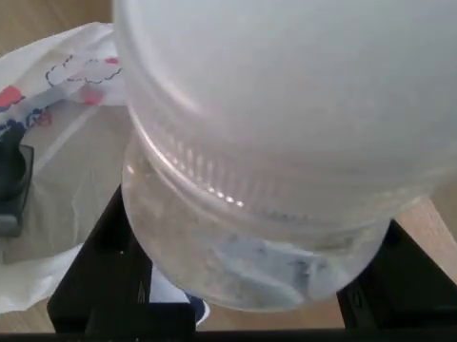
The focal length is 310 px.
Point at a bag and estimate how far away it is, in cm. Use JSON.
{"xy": [49, 88], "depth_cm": 32.7}
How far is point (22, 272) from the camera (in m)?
0.252
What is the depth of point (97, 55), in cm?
32.0
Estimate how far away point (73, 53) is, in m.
0.305
